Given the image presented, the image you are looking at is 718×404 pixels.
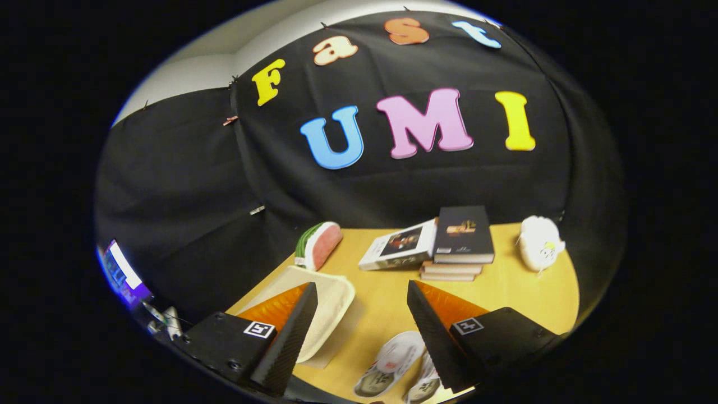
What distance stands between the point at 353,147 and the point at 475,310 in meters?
0.843

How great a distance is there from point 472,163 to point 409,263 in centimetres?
53.9

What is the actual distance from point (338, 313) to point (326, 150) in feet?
2.680

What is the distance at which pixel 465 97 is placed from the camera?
1.746 feet

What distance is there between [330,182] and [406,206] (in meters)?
0.422

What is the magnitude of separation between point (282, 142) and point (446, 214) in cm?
95.9

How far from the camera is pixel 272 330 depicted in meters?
0.061

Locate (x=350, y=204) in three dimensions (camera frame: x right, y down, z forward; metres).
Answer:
(-0.068, -0.028, 0.954)

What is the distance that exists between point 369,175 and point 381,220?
26.6 centimetres

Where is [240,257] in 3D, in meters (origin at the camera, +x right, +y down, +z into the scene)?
(-0.802, 0.359, 0.970)

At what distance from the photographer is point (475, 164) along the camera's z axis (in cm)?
64.9

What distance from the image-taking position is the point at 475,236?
0.441 m

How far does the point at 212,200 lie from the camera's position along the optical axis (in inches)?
34.53

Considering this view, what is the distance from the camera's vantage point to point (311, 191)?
1.003m

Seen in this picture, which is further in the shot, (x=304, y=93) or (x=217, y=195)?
(x=217, y=195)

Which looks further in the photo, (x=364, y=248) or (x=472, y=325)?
(x=364, y=248)

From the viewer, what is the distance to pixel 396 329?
34.6 centimetres

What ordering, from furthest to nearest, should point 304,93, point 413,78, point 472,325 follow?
point 304,93, point 413,78, point 472,325

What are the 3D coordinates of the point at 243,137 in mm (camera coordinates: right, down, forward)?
(-847, -583, 1001)

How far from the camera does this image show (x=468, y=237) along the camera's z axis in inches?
17.62

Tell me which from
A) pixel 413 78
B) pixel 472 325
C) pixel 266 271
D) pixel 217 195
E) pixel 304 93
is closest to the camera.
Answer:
pixel 472 325

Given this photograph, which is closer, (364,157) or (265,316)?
(265,316)

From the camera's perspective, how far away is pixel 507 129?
0.521 metres
